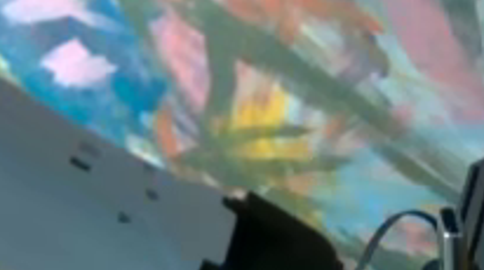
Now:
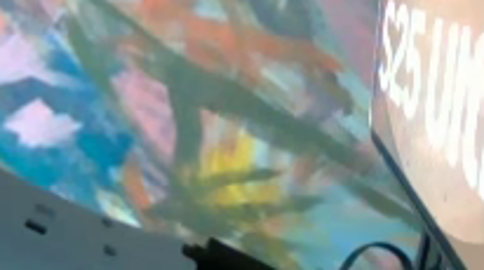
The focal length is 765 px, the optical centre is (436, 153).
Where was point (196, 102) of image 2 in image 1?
[232, 53]
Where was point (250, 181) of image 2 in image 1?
[279, 137]
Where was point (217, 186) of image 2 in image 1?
[247, 139]
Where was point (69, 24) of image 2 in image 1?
out of view
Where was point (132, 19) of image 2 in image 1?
out of view
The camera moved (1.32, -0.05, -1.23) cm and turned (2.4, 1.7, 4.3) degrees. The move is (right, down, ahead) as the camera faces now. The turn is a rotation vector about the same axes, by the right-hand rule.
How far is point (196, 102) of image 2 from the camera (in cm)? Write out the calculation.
In image 1: (232, 53)
Lens distortion: small
Corrected for the turn = (232, 53) rotated by (-2.4, -1.7, -4.3) degrees = (203, 101)
Disparity in x = 203 - 196 = 7 px, too small to triangulate
Depth by eye: about 112.0 cm
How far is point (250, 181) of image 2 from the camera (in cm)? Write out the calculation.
In image 1: (279, 137)
Lens distortion: small
Corrected for the turn = (279, 137) rotated by (-2.4, -1.7, -4.3) degrees = (256, 182)
Disparity in x = 256 - 250 = 6 px, too small to triangulate
Depth by eye: about 123.9 cm
